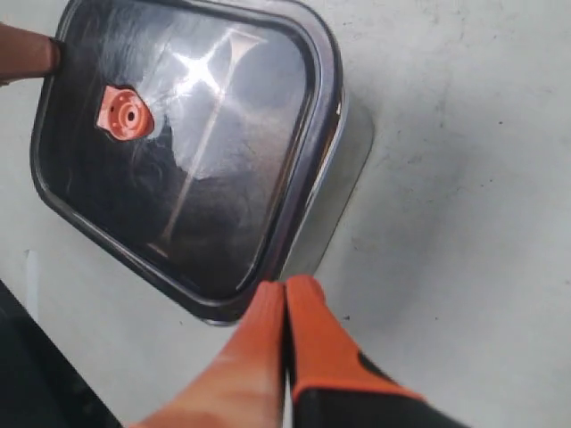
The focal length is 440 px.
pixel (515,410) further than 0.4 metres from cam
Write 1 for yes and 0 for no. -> 0
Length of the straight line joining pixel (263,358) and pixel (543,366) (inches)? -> Approximately 6.9 inches.
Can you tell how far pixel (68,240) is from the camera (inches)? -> Approximately 16.1 inches.
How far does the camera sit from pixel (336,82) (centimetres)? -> Approximately 17.0 centimetres.
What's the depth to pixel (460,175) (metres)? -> Approximately 0.225 metres.
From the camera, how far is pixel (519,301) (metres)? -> Approximately 0.205 metres.
